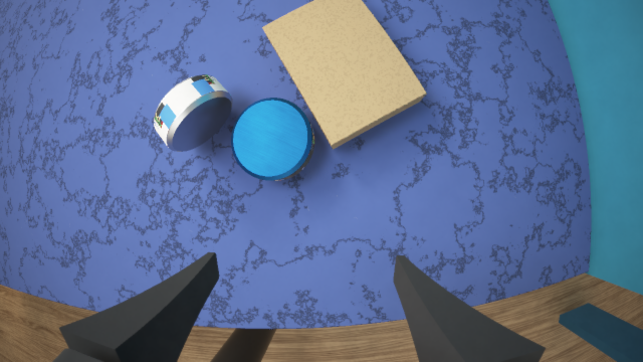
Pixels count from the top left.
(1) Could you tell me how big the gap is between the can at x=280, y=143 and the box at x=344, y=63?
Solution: ~0.7 centimeters
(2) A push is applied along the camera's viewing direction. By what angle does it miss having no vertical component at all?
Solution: ~86°
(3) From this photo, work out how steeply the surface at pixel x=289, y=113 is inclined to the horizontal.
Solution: ~1°
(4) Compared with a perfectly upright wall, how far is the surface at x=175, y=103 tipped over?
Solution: ~86°
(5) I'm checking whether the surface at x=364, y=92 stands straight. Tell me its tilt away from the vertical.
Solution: ~90°
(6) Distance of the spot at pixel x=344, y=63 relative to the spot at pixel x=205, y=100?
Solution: ~14.1 centimeters
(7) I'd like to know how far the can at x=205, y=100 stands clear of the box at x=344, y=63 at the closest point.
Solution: ~6.4 centimeters
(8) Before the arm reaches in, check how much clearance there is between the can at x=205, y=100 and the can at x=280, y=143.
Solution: ~1.7 centimeters
